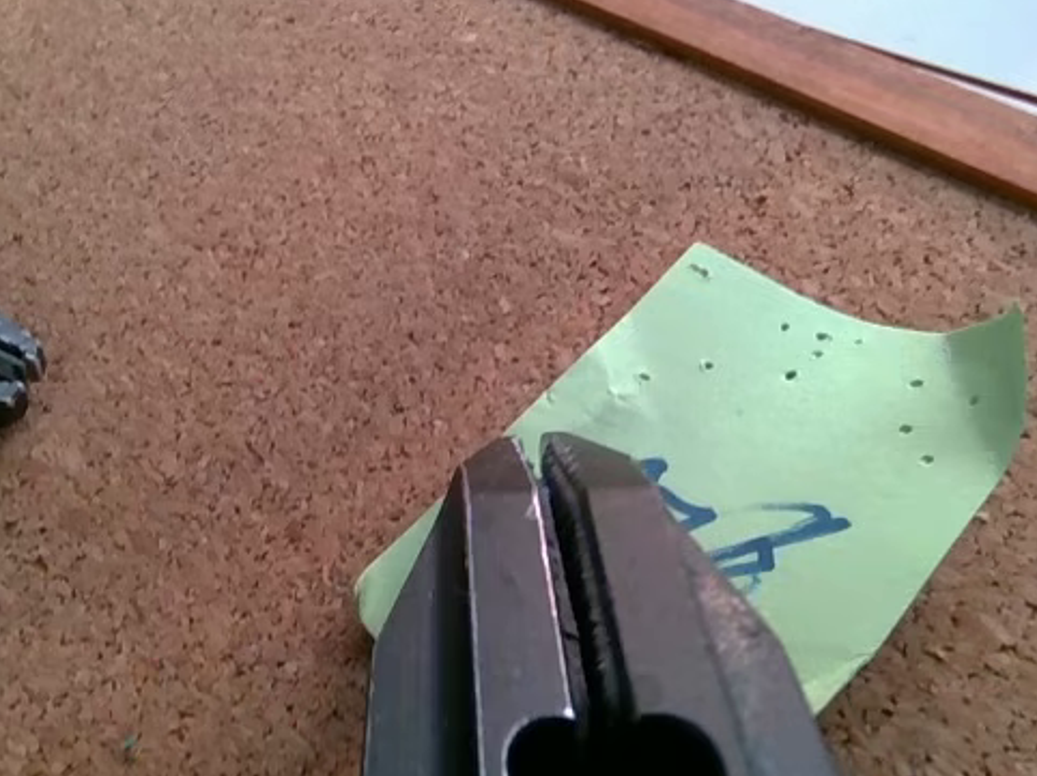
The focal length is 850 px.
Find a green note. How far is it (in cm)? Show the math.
Position in the image: (825, 443)
Endpoints: (661, 281), (951, 540)
Span in the image = √((951 − 661)² + (540 − 281)²) = 389 px
Physical span ≈ 5.2 cm
Depth = focal length × physical span / span in the image = 850 × 5.2 / 389 = 11.4 cm
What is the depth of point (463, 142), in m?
0.15
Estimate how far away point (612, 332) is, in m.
0.12
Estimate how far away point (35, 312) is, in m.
0.14
